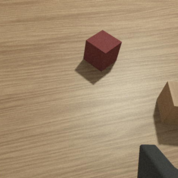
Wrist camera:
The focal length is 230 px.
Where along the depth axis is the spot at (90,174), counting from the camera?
29.6 centimeters
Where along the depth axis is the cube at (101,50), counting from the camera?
38.2 centimeters
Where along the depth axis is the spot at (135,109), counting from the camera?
37.0 centimeters
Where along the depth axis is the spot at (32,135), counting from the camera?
31.7 centimeters
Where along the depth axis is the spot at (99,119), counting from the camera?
34.9 centimeters
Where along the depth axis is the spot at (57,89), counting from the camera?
37.5 centimeters
